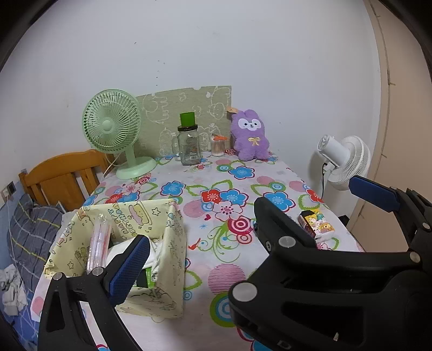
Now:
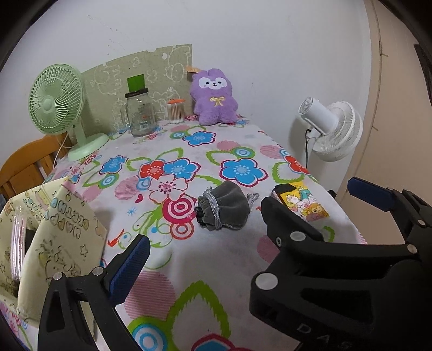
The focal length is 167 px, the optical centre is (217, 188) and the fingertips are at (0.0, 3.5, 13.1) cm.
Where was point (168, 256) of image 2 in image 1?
[237, 254]
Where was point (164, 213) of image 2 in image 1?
[229, 227]
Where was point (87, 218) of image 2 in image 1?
[182, 228]
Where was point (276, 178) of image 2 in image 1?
[301, 206]
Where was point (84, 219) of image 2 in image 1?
[181, 229]
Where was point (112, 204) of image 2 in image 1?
[185, 220]
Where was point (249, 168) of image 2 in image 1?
[282, 199]
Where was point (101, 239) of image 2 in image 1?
[185, 244]
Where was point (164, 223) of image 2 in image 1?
[231, 234]
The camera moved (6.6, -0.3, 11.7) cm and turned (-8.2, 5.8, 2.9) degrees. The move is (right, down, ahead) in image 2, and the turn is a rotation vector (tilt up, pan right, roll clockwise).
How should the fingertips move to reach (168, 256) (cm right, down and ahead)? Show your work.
In image 1: (237, 254)
Lens distortion: too large to triangulate
Depth by eye: about 16.6 cm
Right of the camera: about -5.4 cm
Down from the camera: about 7.4 cm
From the fingertips = (right, down, depth) - fingertips = (-5.4, 7.4, 16.6) - (0.0, 3.5, 13.1) = (-5.4, 3.9, 3.5) cm
Would the fingertips close on that exact spot? no
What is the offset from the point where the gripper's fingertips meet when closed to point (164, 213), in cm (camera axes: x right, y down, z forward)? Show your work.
In image 1: (229, 227)
Lens distortion: too large to triangulate
Depth by eye: about 21.5 cm
Right of the camera: about -7.2 cm
Down from the camera: about 3.3 cm
From the fingertips = (right, down, depth) - fingertips = (-7.2, 3.3, 21.5) - (0.0, 3.5, 13.1) = (-7.2, -0.2, 8.4) cm
Would the fingertips close on that exact spot? no
